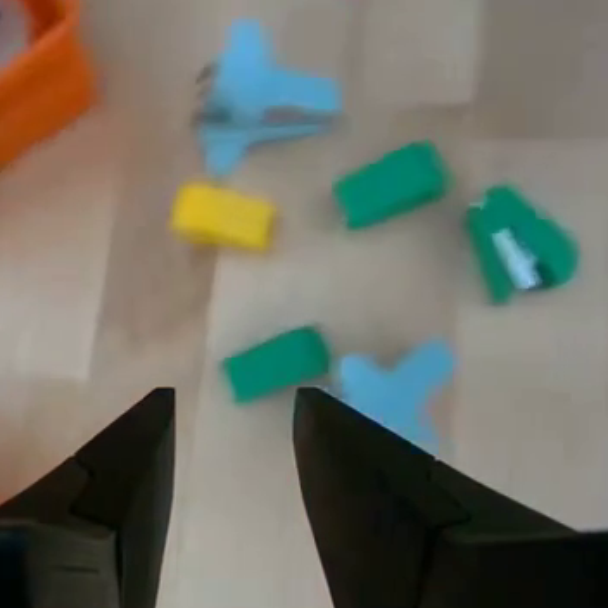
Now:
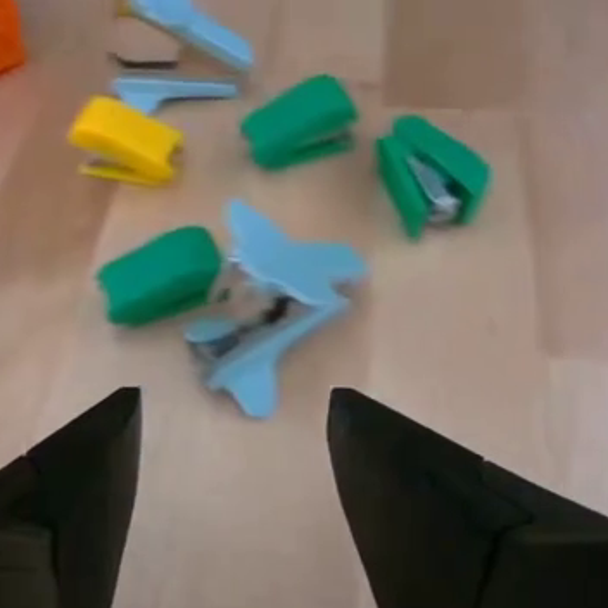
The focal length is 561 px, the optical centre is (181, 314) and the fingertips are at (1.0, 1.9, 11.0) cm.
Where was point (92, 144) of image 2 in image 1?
[196, 233]
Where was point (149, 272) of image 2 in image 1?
[267, 368]
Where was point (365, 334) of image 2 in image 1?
[447, 403]
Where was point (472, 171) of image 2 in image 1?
[559, 254]
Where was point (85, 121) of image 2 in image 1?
[186, 212]
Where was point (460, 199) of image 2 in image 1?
[545, 278]
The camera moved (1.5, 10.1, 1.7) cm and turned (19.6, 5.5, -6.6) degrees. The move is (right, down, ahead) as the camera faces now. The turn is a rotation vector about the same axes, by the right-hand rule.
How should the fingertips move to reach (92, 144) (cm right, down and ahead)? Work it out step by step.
Same point in image 1: (196, 233)
Lens distortion: small
Without the rotation = (196, 233) rotated by (-19.6, -5.5, 6.6) degrees = (140, 426)
Disparity in y = 426 - 144 = 282 px
Pixels from centre = 426 - 314 = 112 px
Depth = (focal length · move down - pixels from centre · move ahead) / disparity = (561 · 10.1 - 112 · 1.7) / 282 = (5666.1 - 190.4) / 282 = 5475.7 / 282 = 19.4 cm
Right of the camera = (x - centre x) · depth / focal length = (92 - 181) · 19.4 / 561 = -3.1 cm
Down from the camera = (y - centre y) · depth / focal length = (144 - 314) · 19.4 / 561 = -5.9 cm
Offset = (right, down, depth) - fingertips = (-3.1, -5.9, 19.4) - (1.0, 1.9, 11.0) = (-4.1, -7.8, 8.4) cm
Between the fingers? no
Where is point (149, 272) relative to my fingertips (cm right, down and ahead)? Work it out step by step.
Same point in image 1: (267, 368)
Lens distortion: small
Without the rotation = (267, 368) rotated by (-19.6, -5.5, 6.6) degrees = (199, 582)
Disparity in y = 582 - 272 = 310 px
Pixels from centre = 582 - 314 = 268 px
Depth = (focal length · move down - pixels from centre · move ahead) / disparity = (561 · 10.1 - 268 · 1.7) / 310 = (5666.1 - 455.6) / 310 = 5210.5 / 310 = 16.8 cm
Right of the camera = (x - centre x) · depth / focal length = (149 - 181) · 16.8 / 561 = -1.0 cm
Down from the camera = (y - centre y) · depth / focal length = (272 - 314) · 16.8 / 561 = -1.3 cm
Offset = (right, down, depth) - fingertips = (-1.0, -1.3, 16.8) - (1.0, 1.9, 11.0) = (-2.0, -3.2, 5.8) cm
Between the fingers? no
